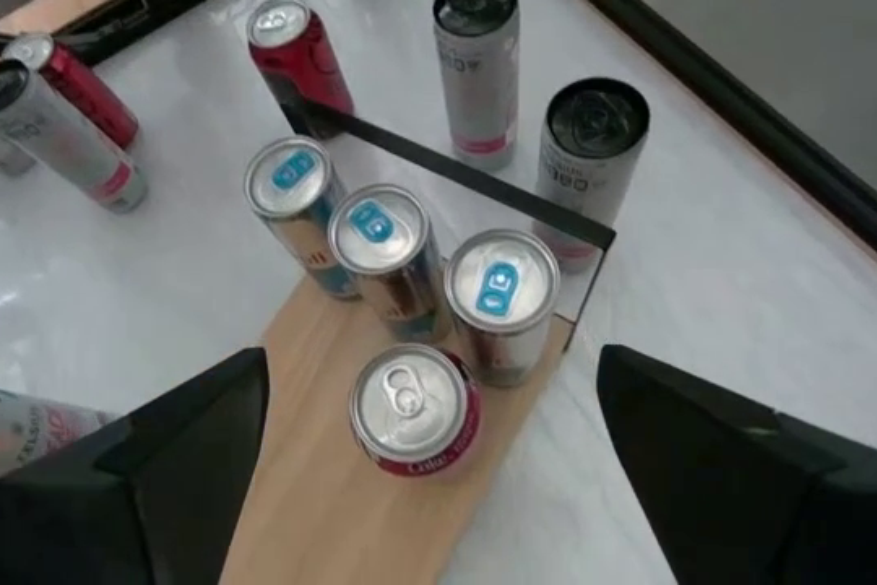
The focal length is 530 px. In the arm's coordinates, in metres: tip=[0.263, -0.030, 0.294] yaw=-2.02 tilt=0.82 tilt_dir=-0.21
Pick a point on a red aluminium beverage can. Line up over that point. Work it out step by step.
Red aluminium beverage can: pixel (414, 405)
Going straight down, the gripper lands at: (503, 488)
Error right in the picture ≈ -0.030 m
Error up in the picture ≈ 0.025 m
Picture right, in the arm's axes = (cos(yaw), sin(yaw)) = (cos(-2.02), sin(-2.02)) = (-0.434, -0.901)
Picture up, in the arm's axes = (-sin(yaw), cos(yaw)) = (0.901, -0.434)
Move = error right * picture right + error up * picture up = -0.030 * (-0.434, -0.901) + 0.025 * (0.901, -0.434) = (0.036, 0.016) m
New position = tip + move = (0.263, -0.030) + (0.036, 0.016) = (0.299, -0.014) m
Length of the move = sqrt(0.036^2 + 0.016^2) = 0.039 m
Lined up before the move (within 0.02 m)? 0.039 >= 0.02, so no
